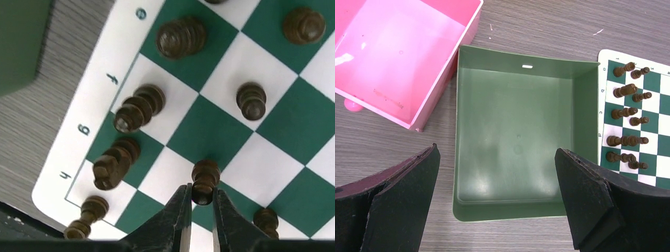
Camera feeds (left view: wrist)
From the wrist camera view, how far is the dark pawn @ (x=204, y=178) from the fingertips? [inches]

About 0.4 in.

